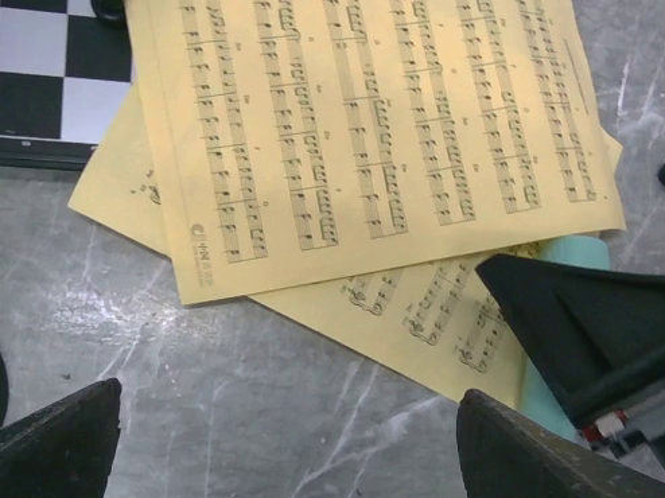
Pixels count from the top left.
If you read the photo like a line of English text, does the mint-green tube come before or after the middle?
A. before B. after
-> B.
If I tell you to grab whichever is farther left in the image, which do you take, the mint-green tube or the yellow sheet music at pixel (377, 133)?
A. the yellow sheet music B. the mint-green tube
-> A.
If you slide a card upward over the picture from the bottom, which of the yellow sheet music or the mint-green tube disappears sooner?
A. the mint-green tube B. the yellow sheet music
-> A.
